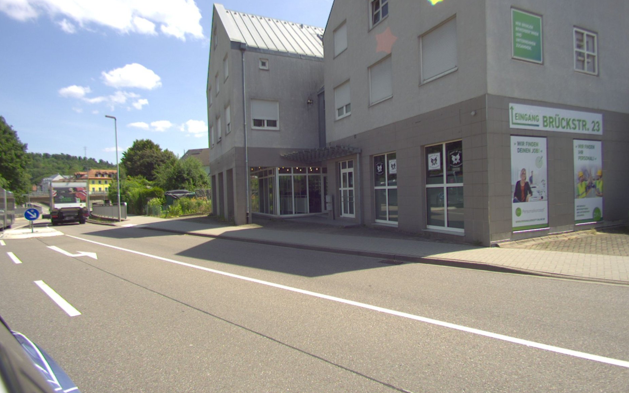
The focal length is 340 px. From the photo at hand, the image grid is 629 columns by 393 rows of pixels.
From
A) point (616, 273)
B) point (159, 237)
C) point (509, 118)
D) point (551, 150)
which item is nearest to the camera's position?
point (616, 273)

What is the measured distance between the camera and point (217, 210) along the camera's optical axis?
23.4 meters

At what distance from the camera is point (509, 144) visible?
854cm

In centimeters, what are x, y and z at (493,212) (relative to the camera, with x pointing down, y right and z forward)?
(38, 439, 832)

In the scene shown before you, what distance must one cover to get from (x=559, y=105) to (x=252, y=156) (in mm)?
12095

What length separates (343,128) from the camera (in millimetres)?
14428

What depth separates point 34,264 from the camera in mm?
8425

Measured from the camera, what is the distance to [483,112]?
8.34 m

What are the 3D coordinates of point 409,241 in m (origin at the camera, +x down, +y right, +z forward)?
(1.24, 2.72, 9.73)

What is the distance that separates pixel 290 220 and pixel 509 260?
11.4 m

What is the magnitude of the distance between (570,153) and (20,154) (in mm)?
76230

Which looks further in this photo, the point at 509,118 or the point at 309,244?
the point at 309,244

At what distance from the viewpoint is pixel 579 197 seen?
32.4ft

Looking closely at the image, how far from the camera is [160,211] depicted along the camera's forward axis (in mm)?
30446

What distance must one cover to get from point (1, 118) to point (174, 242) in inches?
2702

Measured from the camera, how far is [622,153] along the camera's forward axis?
35.7 ft

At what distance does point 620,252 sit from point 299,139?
43.3 ft

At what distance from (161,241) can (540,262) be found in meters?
12.3

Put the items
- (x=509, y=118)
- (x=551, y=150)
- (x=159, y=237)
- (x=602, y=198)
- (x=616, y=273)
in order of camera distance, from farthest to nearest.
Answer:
(x=159, y=237)
(x=602, y=198)
(x=551, y=150)
(x=509, y=118)
(x=616, y=273)

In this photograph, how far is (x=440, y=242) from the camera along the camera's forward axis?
927cm

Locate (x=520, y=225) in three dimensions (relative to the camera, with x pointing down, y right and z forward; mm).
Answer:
(727, 5346, 8795)

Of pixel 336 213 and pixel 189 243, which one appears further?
pixel 336 213

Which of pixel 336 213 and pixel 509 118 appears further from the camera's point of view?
pixel 336 213
